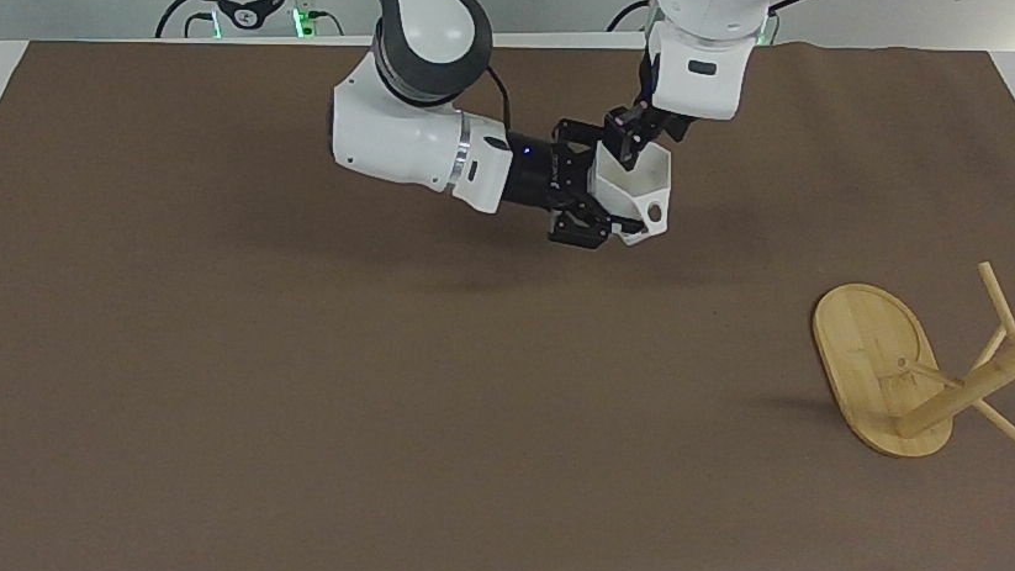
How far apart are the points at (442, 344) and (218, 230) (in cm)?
34.8
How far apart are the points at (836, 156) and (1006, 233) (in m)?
0.243
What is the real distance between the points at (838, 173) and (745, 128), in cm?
14.4
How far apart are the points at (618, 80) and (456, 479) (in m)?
0.665
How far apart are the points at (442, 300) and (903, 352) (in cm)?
57.3
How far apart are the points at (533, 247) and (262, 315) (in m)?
0.361
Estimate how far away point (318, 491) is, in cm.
83.3
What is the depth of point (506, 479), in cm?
84.5
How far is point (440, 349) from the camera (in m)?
0.936
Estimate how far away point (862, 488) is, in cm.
84.2
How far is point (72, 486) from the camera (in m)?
0.831
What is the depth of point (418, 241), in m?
1.025
